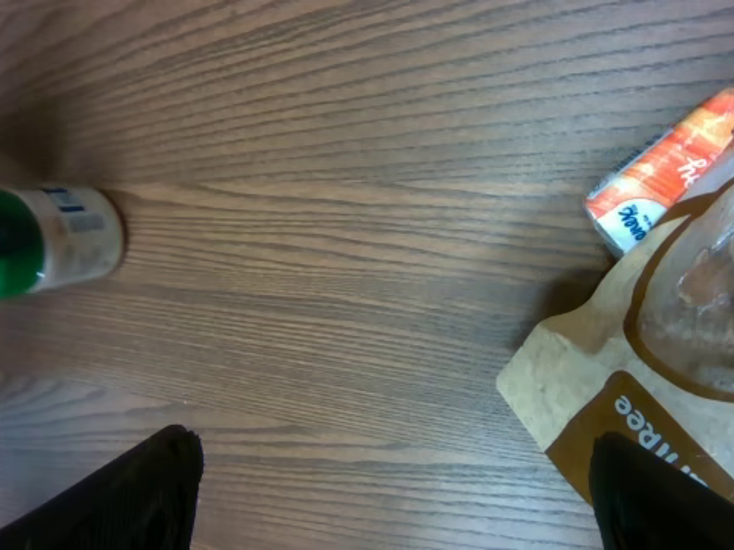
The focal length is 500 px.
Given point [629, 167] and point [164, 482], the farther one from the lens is point [629, 167].
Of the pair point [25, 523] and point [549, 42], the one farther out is point [549, 42].
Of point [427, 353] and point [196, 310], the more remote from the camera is point [196, 310].
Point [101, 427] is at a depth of 0.424 m.
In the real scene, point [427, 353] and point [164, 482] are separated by 0.220 m, point to point.
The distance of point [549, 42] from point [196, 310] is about 0.280 m.
